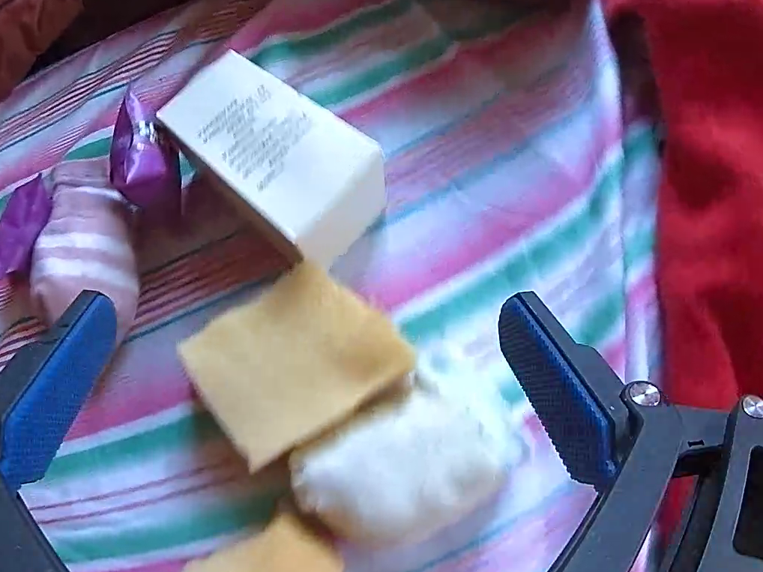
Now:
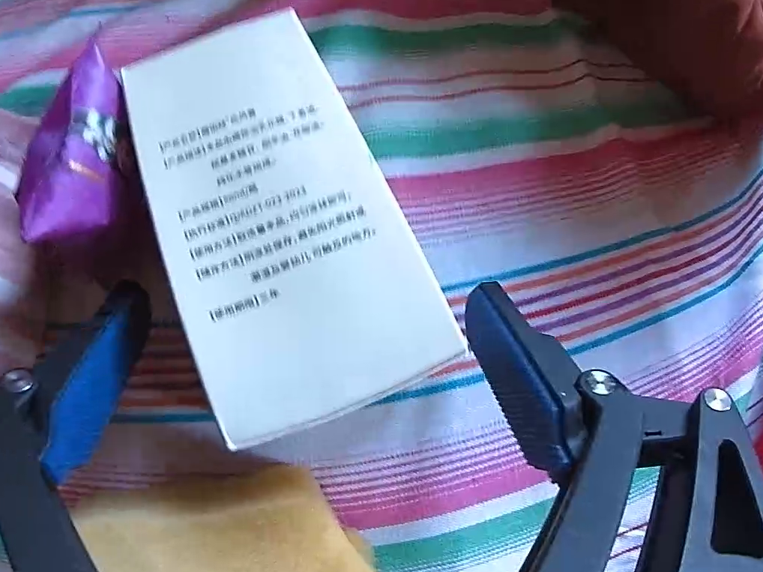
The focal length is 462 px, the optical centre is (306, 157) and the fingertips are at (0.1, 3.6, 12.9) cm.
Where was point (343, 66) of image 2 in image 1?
[277, 69]
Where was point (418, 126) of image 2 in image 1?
[331, 87]
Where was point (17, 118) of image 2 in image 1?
[87, 160]
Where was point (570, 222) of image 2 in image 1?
[442, 106]
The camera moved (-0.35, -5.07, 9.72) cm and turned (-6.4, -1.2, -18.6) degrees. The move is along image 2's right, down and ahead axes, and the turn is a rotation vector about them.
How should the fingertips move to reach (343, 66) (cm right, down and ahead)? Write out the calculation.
Match in image 1: (277, 69)
Lens distortion: small
With the camera's turn undone = (277, 69) rotated by (6.4, 1.2, 18.6) degrees = (325, 12)
Disparity in y = 12 - 66 = -54 px
Pixels from centre = 12 - 157 = -145 px
Depth = (focal length · move down - pixels from centre · move ahead) / disparity = (462 · (-5.07) - (-145) · 9.72) / (-54) = (-2342.34 - (-1409.4)) / (-54) = -932.94 / (-54) = 17.3 cm
Right of the camera = (x - centre x) · depth / focal length = (343 - 306) · 17.3 / 462 = 1.4 cm
Down from the camera = (y - centre y) · depth / focal length = (66 - 157) · 17.3 / 462 = -3.4 cm
Offset = (right, down, depth) - fingertips = (1.4, -3.4, 17.3) - (0.1, 3.6, 12.9) = (1.3, -7.0, 4.4) cm
Between the fingers? no
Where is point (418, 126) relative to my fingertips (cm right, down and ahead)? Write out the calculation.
Match in image 1: (331, 87)
Lens distortion: small
With the camera's turn undone = (331, 87) rotated by (6.4, 1.2, 18.6) degrees = (371, 47)
Disparity in y = 47 - 126 = -79 px
Pixels from centre = 47 - 157 = -110 px
Depth = (focal length · move down - pixels from centre · move ahead) / disparity = (462 · (-5.07) - (-110) · 9.72) / (-79) = (-2342.34 - (-1069.2)) / (-79) = -1273.14 / (-79) = 16.1 cm
Right of the camera = (x - centre x) · depth / focal length = (418 - 306) · 16.1 / 462 = 3.9 cm
Down from the camera = (y - centre y) · depth / focal length = (126 - 157) · 16.1 / 462 = -1.1 cm
Offset = (right, down, depth) - fingertips = (3.9, -1.1, 16.1) - (0.1, 3.6, 12.9) = (3.8, -4.7, 3.2) cm
Between the fingers? no
